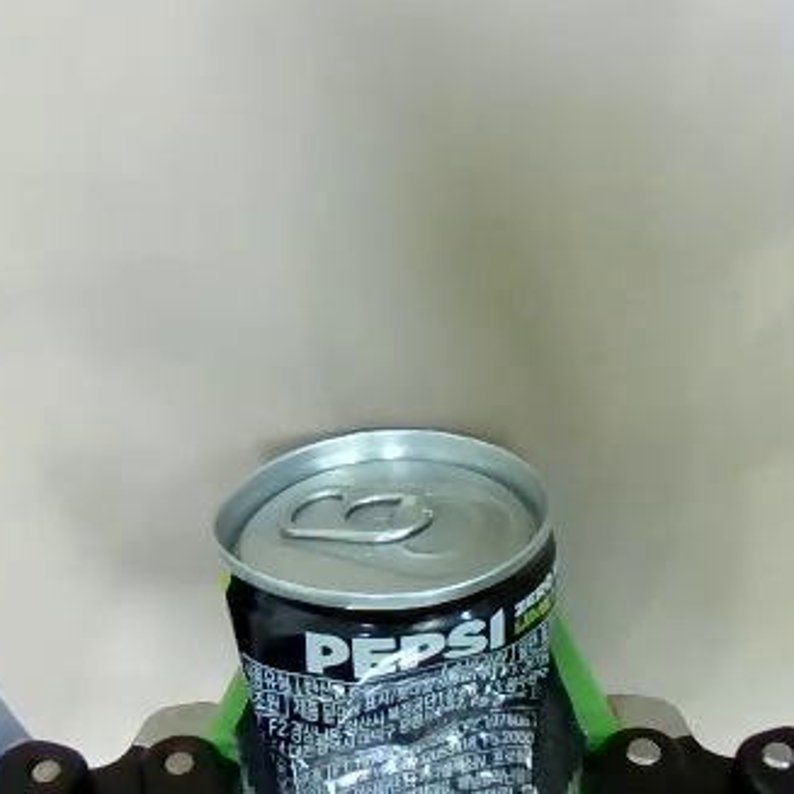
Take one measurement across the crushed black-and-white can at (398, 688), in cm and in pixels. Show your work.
Actual size ~ 4.3 cm
Opposite edges: (253, 703), (545, 674)
Size in pixels = sqrt((545 - 253)**2 + (703 - 674)**2) = 293 px
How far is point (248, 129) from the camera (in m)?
0.131
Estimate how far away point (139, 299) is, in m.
0.149
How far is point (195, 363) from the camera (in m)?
0.153
